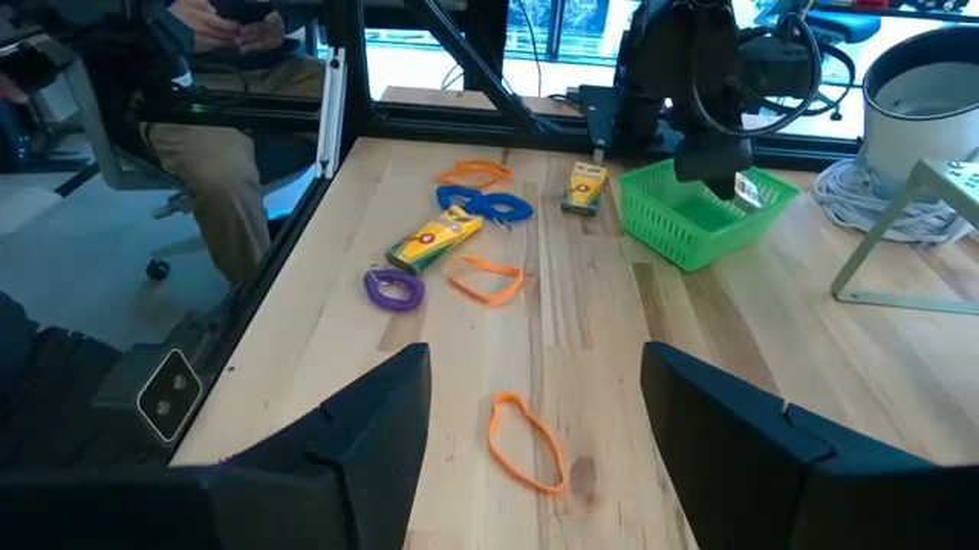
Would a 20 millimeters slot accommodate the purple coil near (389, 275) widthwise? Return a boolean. false
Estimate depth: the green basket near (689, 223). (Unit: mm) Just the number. 434
